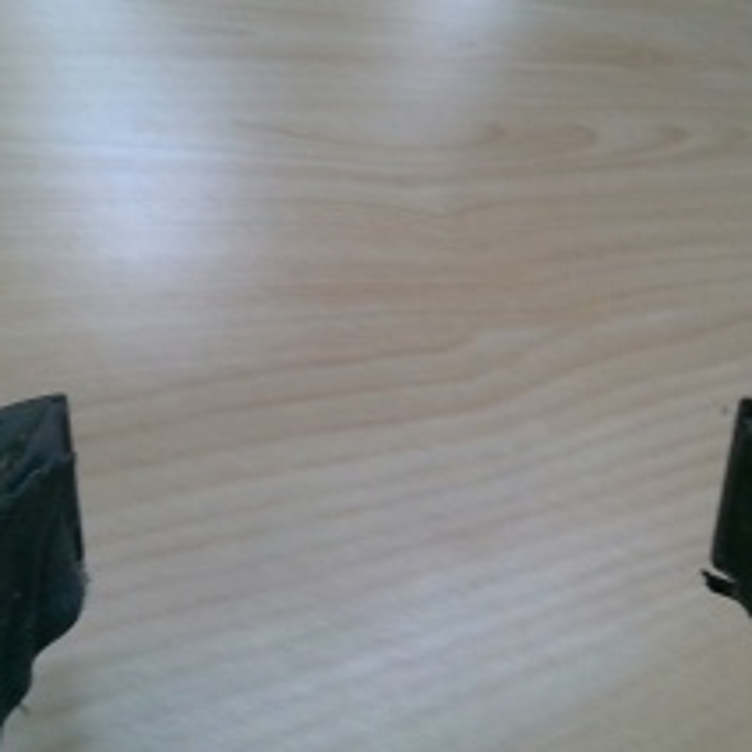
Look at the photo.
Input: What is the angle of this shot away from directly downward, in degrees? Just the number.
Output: 46
